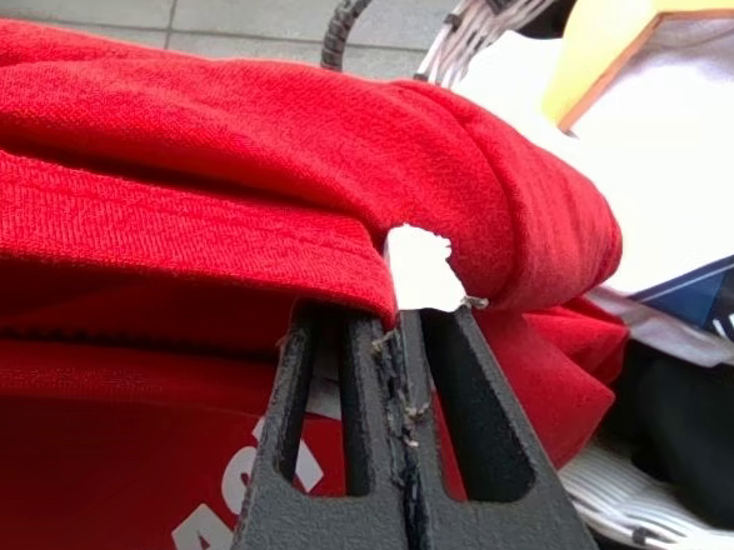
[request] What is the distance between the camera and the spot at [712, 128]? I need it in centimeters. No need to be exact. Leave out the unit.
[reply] 39
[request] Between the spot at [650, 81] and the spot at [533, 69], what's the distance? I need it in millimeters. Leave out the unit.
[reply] 62
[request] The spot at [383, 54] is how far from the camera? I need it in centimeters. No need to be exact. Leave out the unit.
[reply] 87
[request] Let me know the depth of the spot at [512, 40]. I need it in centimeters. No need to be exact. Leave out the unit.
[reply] 46
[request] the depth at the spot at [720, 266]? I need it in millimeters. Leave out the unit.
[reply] 378
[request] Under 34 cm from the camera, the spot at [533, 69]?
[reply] No
